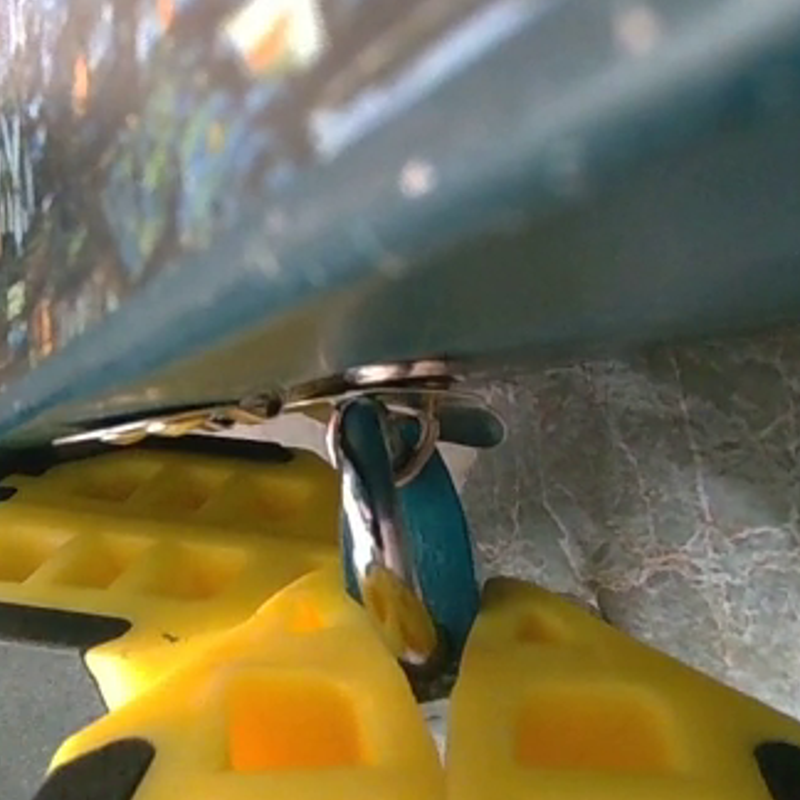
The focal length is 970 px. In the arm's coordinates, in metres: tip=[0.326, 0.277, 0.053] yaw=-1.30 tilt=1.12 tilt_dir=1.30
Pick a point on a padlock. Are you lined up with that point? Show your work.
Padlock: at (413, 549)
Spot straight below the gripper: (720, 573)
Error right in the image ≈ 0.006 m, ignoring height (the point only appears left of the landing spot because of the viewpoint)
Error up in the image ≈ 0.010 m
Image right, in the arm's axes = (cos(yaw), sin(yaw)) = (cos(-1.30), sin(-1.30)) = (0.267, -0.964)
Image up, in the arm's axes = (-sin(yaw), cos(yaw)) = (0.964, 0.267)
Move = error right * image right + error up * image up = 0.006 * (0.267, -0.964) + 0.010 * (0.964, 0.267) = (0.011, -0.003) m
Goal = tip + move = (0.326, 0.277) + (0.011, -0.003) = (0.337, 0.274) m
Distance to move = sqrt(0.011^2 + (-0.003)^2) = 0.011 m
Lined up (within 0.02 m)? 0.011 < 0.02, so yes
